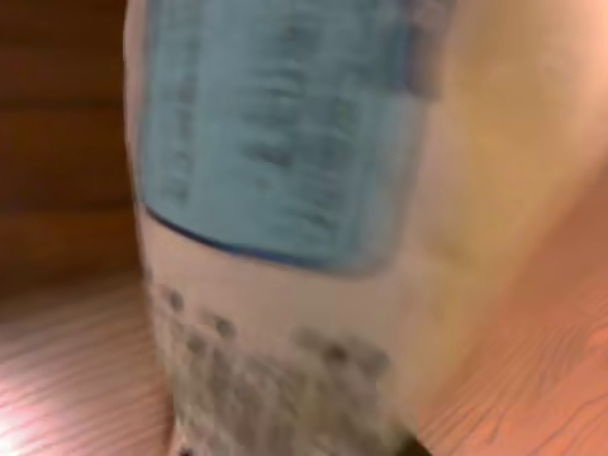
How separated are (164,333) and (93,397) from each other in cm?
2.7

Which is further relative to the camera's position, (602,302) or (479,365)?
(602,302)

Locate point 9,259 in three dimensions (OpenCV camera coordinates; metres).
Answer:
(-0.080, 0.008, 0.108)

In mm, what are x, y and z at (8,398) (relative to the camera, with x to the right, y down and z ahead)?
(-82, 47, 110)

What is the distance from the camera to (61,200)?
0.114 metres

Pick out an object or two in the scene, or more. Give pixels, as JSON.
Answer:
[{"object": "blurred pouch", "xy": [269, 228]}]

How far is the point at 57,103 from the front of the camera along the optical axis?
0.366 ft

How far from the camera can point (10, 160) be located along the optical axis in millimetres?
106

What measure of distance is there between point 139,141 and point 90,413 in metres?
0.086

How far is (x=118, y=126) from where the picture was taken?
4.81 inches

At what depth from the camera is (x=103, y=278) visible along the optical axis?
12.3 centimetres

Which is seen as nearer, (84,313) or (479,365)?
(84,313)

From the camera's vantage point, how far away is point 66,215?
11.6cm

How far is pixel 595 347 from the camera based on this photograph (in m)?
0.421

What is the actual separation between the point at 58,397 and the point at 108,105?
0.287ft

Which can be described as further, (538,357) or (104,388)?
(538,357)

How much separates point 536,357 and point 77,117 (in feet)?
1.175

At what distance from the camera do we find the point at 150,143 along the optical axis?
0.413 ft
